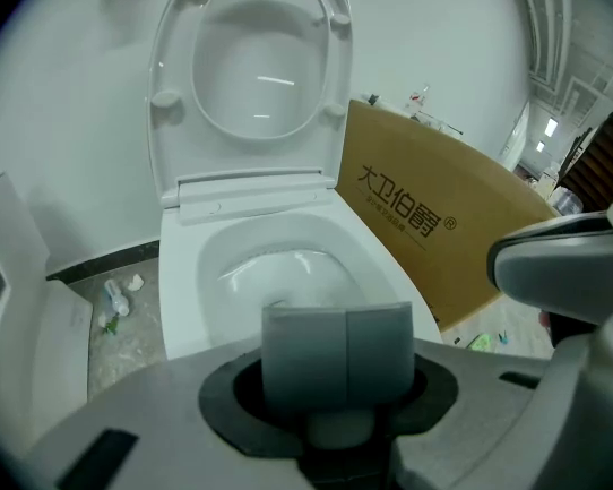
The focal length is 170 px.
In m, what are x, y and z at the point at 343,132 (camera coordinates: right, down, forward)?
(0.077, -0.251, 0.336)

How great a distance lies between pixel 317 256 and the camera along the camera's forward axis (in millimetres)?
418

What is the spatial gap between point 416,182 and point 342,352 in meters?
0.52

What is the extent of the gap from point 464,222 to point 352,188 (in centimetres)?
43.3

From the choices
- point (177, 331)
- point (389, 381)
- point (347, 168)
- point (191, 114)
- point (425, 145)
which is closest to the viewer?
point (389, 381)

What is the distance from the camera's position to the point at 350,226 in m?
0.33

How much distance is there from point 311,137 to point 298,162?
6.0 cm

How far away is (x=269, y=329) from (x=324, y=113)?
1.278ft

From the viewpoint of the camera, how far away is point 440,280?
0.41 metres

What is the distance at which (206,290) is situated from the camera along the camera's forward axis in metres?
0.23

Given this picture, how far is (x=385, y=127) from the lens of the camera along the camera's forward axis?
1.500 feet

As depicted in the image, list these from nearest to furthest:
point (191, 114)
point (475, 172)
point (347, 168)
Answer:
1. point (191, 114)
2. point (475, 172)
3. point (347, 168)

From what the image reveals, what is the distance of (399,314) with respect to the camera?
0.209 feet

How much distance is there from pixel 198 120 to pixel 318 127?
0.23 metres

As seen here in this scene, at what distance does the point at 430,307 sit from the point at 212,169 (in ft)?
2.26

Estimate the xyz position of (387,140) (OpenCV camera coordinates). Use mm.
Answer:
(254, -341, 466)

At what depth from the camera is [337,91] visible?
0.913 feet

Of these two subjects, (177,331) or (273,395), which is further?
(177,331)

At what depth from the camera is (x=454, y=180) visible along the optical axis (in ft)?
1.06

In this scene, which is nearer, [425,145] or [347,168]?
[425,145]

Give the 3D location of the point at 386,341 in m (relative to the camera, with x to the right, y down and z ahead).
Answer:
(0.033, 0.041, 0.061)

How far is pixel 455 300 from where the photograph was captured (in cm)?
37.7

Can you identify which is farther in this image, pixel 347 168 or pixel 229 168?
pixel 347 168
